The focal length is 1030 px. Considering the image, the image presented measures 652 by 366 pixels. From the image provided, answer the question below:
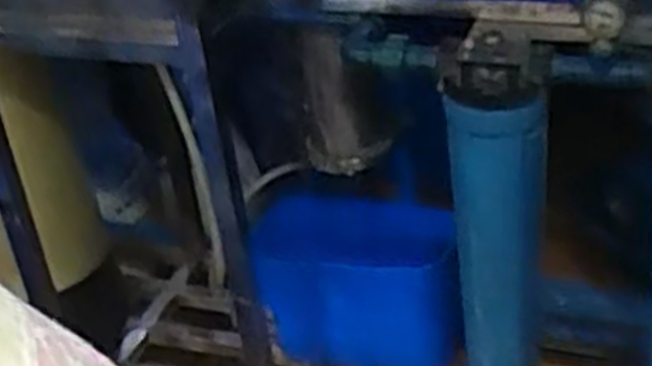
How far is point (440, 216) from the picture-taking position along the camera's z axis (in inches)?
62.69

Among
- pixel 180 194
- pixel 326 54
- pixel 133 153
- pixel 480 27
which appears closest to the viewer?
pixel 480 27

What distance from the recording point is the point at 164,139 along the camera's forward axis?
79.29 inches

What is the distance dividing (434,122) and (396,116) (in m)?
0.067

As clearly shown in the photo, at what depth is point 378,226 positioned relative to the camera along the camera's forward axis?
1651 millimetres

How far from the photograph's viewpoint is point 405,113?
1368 millimetres

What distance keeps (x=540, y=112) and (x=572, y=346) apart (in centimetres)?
72.1

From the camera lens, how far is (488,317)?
1430 millimetres

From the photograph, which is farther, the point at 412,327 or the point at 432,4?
the point at 412,327

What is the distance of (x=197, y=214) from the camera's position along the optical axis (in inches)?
78.14

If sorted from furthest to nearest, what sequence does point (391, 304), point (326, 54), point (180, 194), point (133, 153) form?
point (133, 153) > point (180, 194) > point (391, 304) > point (326, 54)

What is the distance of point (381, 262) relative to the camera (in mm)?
1565

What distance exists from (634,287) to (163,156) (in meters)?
0.941

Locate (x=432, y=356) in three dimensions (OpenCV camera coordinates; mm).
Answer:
(166, 272, 1611)

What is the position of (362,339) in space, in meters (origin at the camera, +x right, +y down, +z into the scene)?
(0.058, 0.247, 1.623)

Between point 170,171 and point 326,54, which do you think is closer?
point 326,54

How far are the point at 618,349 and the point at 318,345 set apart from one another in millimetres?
504

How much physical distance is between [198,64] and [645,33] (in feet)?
1.712

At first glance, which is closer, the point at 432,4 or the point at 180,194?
the point at 432,4

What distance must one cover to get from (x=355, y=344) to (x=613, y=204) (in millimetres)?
473

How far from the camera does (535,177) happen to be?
4.072 ft

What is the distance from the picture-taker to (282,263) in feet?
5.334

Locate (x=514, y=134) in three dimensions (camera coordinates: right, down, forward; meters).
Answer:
(0.222, -0.057, 1.210)
